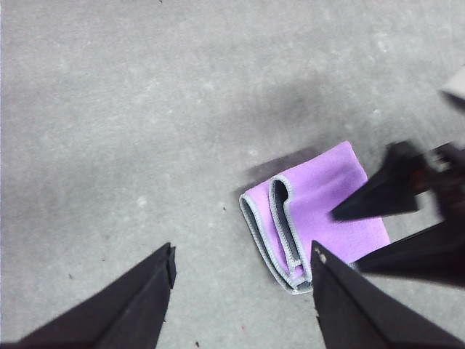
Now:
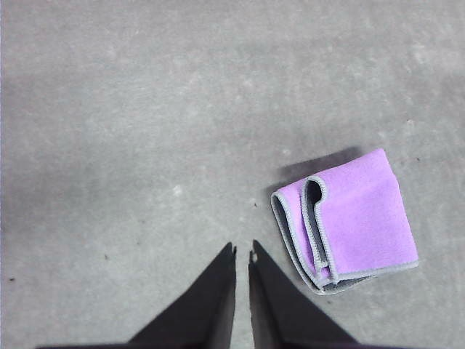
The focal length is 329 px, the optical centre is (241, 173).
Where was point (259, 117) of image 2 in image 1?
[222, 119]
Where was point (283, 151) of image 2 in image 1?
[250, 152]
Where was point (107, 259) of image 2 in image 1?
[72, 278]
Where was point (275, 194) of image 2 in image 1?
[242, 196]
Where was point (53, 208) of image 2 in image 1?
[11, 231]
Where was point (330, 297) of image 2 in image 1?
[306, 295]
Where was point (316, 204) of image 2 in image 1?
[285, 203]
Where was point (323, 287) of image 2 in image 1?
[297, 286]
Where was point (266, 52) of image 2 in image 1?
[225, 53]
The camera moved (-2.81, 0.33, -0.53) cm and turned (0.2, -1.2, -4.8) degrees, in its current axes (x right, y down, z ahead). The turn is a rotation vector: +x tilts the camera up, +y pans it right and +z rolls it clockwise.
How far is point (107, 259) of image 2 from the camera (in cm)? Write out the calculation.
In image 1: (72, 278)
Lens distortion: small
With the camera's turn undone = (72, 278) rotated by (-0.2, 1.2, 4.8) degrees = (72, 264)
Shift in x = 72 − 107 = -35 px
Pixels from centre = 72 − 241 = -169 px
Depth = (focal length × move right − pixels from centre × move ahead) / shift = (329 × (-2.81) − (-169) × (-0.53)) / (-35) = (-924.49 − 89.57) / (-35) = -1014.06 / (-35) = 29.0 cm
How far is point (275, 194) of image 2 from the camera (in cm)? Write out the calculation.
In image 1: (242, 196)
Lens distortion: small
With the camera's turn undone = (242, 196) rotated by (-0.2, 1.2, 4.8) degrees = (247, 197)
Shift in x = 247 − 275 = -28 px
Pixels from centre = 247 − 241 = 6 px
Depth = (focal length × move right − pixels from centre × move ahead) / shift = (329 × (-2.81) − 6 × (-0.53)) / (-28) = (-924.49 − (-3.18)) / (-28) = -921.31 / (-28) = 32.9 cm
